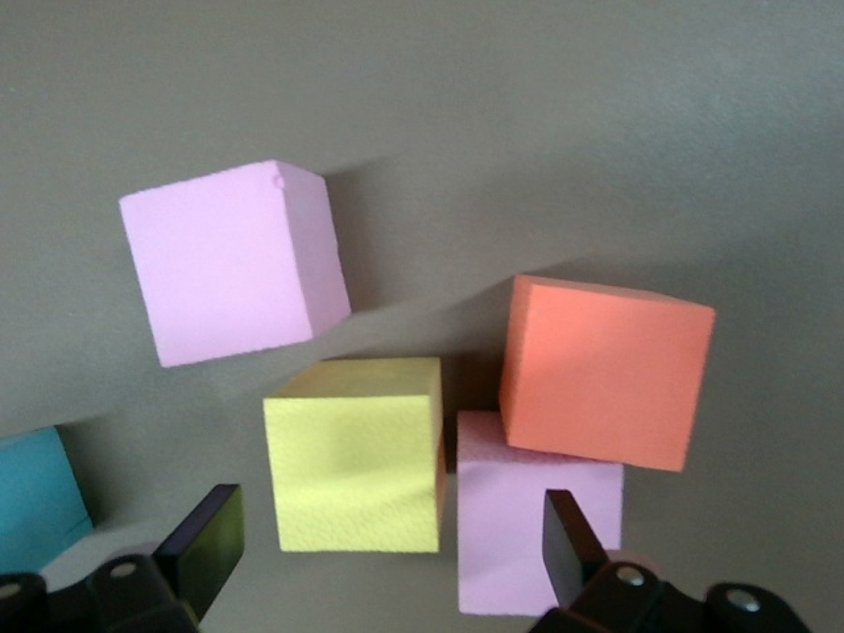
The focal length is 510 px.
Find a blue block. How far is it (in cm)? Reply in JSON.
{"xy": [45, 517], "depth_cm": 24.3}
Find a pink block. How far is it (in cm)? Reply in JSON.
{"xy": [232, 247], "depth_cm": 17.8}
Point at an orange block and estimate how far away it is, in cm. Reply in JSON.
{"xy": [604, 361], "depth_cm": 17.7}
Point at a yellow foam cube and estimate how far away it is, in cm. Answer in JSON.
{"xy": [352, 425], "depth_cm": 18.2}
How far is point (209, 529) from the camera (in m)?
0.127
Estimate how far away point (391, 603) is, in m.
0.264
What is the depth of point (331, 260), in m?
0.223
